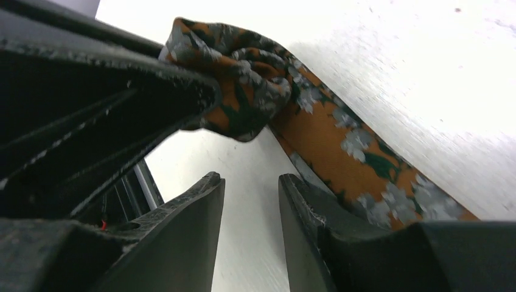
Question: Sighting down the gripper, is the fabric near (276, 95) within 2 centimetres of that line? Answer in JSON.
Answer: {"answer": false}

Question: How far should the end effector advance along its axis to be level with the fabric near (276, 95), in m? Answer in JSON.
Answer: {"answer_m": 0.017}

